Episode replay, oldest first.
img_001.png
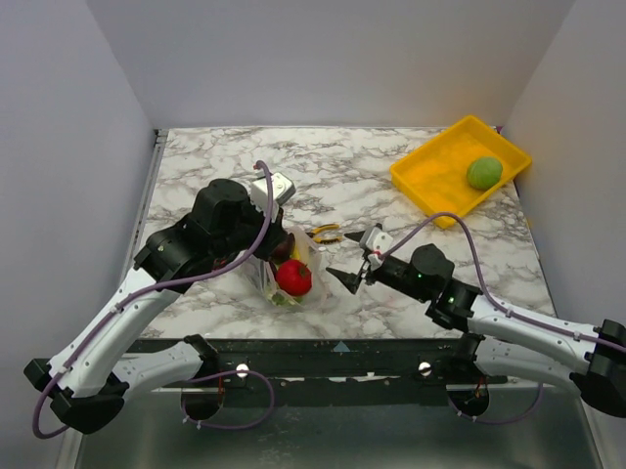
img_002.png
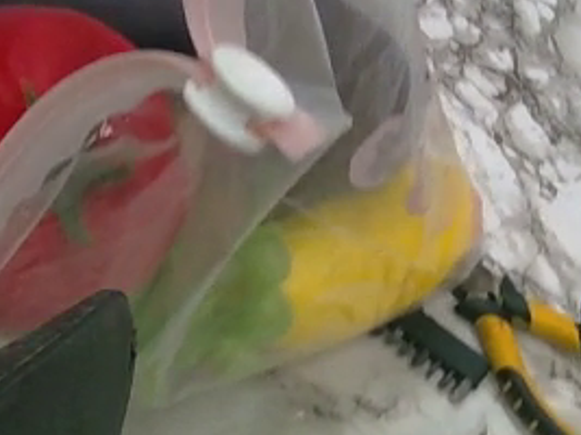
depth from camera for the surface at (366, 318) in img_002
Approx. 351 mm.
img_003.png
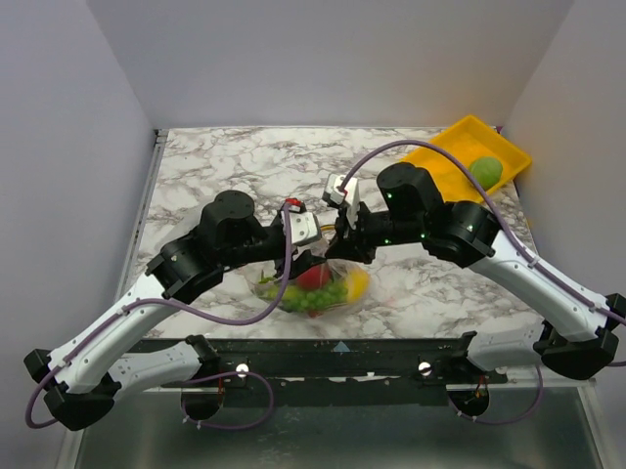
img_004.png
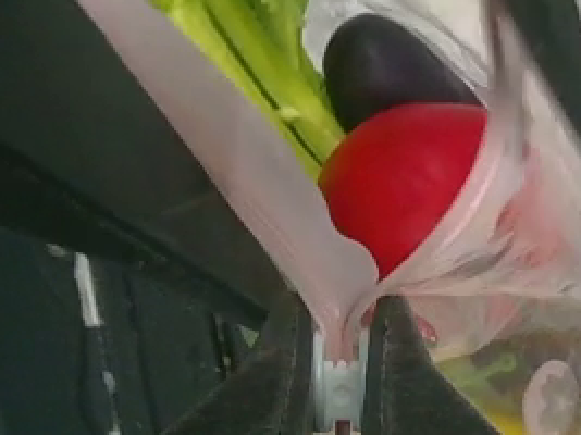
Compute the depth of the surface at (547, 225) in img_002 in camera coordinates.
Approx. 438 mm.
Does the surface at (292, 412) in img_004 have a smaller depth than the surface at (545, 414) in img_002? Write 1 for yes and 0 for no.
1
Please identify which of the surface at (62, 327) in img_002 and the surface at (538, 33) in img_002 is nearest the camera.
The surface at (62, 327) in img_002.
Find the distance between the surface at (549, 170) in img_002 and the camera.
Approx. 460 mm.
